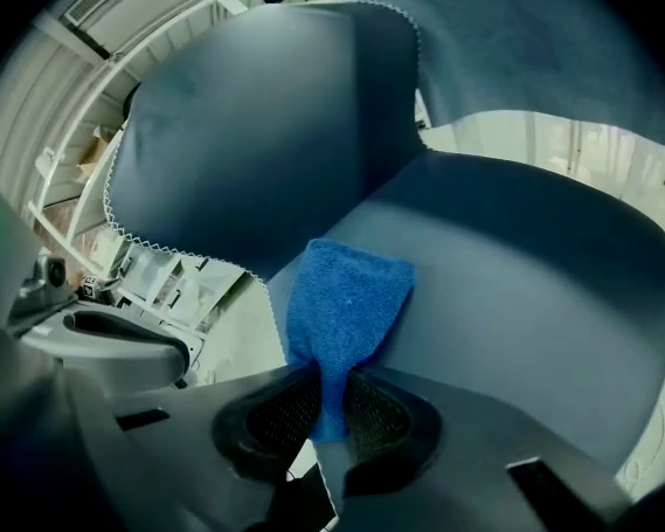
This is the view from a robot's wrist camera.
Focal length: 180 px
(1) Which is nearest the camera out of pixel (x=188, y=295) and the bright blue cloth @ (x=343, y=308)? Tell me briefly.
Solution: The bright blue cloth @ (x=343, y=308), it seems.
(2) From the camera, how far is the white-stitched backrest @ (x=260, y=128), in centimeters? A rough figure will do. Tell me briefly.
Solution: 18cm.
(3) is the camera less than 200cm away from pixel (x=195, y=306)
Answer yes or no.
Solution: yes
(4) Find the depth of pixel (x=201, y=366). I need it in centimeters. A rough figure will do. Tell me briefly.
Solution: Roughly 112cm.
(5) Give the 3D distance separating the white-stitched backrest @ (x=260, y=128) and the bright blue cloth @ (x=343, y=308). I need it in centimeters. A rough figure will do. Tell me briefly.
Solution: Straight line: 23cm.
